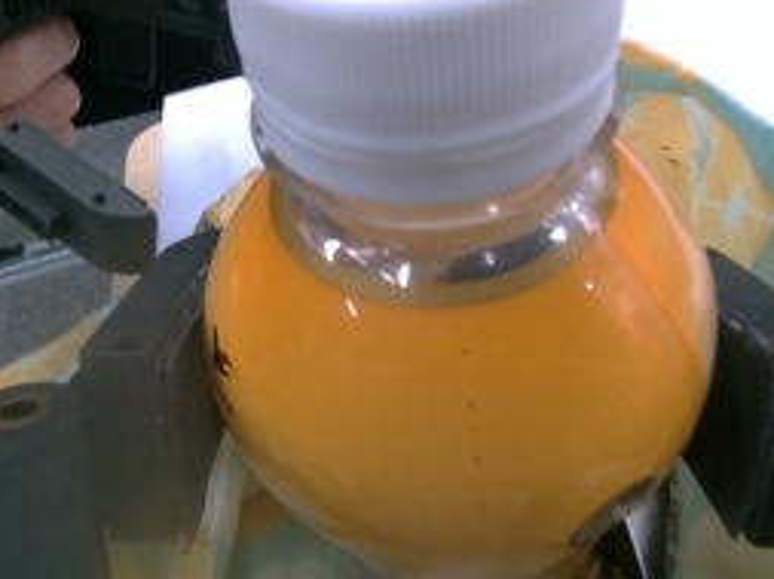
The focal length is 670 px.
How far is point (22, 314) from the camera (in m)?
1.271
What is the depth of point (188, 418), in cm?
7.7
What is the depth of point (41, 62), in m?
0.206
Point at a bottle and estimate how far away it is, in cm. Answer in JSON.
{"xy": [460, 292], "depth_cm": 6.3}
